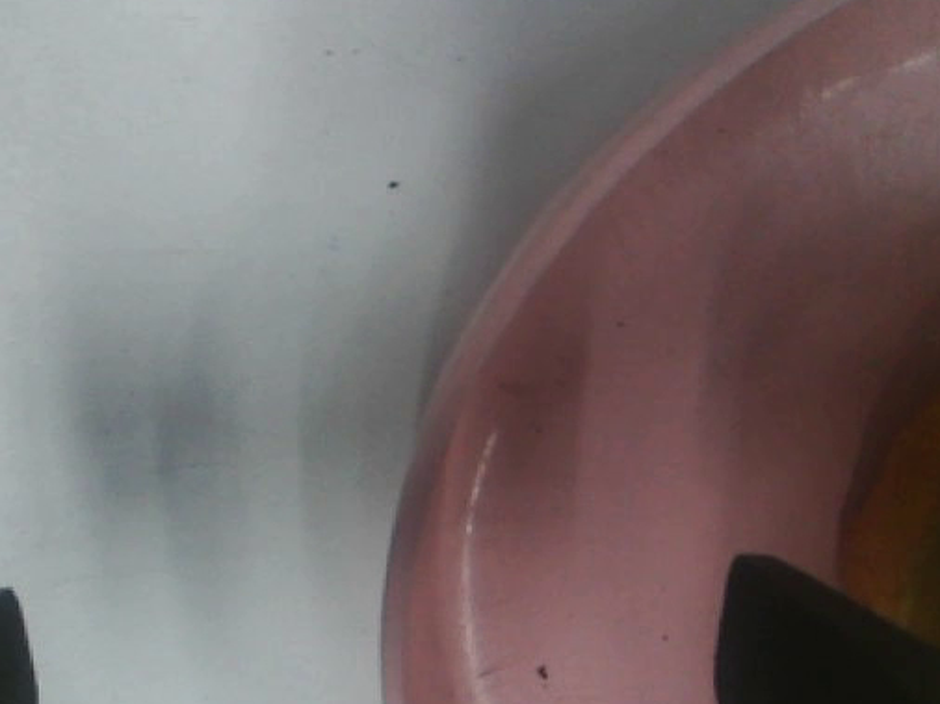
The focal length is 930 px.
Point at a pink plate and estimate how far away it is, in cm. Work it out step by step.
Pixel: (599, 547)
Edge pixels: (449, 360), (872, 484)
Size in pixels = √((872 - 449)² + (484 - 360)²) = 441 px
Real size ≈ 7.6 cm
Depth = focal length × real size / size in pixels = 930 × 7.6 / 441 = 16.0 cm
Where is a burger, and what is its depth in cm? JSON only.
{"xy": [918, 515], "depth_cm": 15.5}
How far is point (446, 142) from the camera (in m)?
0.140
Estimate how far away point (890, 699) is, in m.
0.091
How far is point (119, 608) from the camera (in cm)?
15.5
